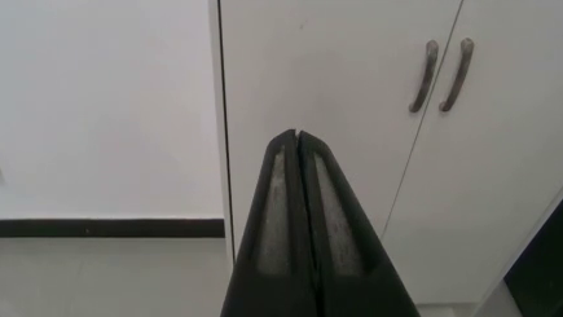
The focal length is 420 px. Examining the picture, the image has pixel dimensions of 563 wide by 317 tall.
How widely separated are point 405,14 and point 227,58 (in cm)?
20.7

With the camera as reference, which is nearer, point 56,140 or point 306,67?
point 306,67

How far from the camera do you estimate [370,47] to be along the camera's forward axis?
0.50m

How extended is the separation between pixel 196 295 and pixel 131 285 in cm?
17.5

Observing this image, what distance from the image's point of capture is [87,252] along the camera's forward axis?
1.15 m

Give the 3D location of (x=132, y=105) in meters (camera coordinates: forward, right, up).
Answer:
(0.896, -0.323, 0.114)

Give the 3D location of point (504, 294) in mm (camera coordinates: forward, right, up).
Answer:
(1123, 582, -357)

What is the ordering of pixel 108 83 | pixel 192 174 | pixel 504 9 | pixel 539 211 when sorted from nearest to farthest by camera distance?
pixel 504 9 < pixel 539 211 < pixel 108 83 < pixel 192 174

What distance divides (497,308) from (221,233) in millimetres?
756

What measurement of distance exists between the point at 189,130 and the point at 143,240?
0.43 meters

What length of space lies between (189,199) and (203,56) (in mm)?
447

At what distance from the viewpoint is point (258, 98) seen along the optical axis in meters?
0.54

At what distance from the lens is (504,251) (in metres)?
0.82

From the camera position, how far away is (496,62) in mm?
532

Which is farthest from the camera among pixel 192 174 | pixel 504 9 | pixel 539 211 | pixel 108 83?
pixel 192 174

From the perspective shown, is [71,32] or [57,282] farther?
[57,282]

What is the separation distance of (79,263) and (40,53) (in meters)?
0.59

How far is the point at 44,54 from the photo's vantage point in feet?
2.64

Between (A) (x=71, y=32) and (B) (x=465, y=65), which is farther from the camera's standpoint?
(A) (x=71, y=32)

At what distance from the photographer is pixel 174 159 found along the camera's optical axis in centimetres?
101.2

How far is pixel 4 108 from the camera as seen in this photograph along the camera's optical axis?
34.68 inches

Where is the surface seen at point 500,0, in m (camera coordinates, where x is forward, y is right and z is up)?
(0.475, 0.240, 0.174)

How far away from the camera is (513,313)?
3.587 ft
